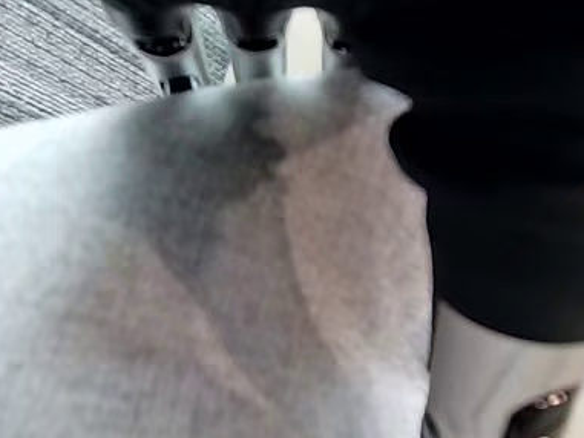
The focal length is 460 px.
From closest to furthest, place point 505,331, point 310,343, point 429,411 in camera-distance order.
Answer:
point 505,331 → point 429,411 → point 310,343

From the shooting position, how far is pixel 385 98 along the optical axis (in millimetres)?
137

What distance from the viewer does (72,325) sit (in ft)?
0.48

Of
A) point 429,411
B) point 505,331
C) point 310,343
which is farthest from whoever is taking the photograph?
point 310,343

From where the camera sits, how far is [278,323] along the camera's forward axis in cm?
13.7

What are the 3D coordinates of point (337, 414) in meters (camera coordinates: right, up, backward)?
(0.011, -0.047, -0.108)

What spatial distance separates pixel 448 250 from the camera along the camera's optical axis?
2.50 inches

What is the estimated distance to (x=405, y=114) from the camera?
0.205 ft

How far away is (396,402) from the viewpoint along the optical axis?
0.351 feet

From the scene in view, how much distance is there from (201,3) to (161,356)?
0.10 m

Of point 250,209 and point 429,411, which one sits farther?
point 250,209

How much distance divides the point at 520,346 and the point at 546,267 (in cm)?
1.4

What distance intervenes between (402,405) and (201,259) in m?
0.08

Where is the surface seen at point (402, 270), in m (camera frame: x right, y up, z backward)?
(0.029, -0.013, -0.120)

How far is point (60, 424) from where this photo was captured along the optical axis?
0.434 ft

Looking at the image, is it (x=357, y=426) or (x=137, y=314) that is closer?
(x=357, y=426)

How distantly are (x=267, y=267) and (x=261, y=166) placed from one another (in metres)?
0.03

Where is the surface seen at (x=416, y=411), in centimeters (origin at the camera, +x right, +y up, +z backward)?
(3.0, -4.6, -10.7)

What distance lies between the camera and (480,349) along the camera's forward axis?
67mm

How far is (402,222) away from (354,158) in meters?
0.02

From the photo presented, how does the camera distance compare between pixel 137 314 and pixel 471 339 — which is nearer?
pixel 471 339

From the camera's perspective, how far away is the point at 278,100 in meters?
0.14
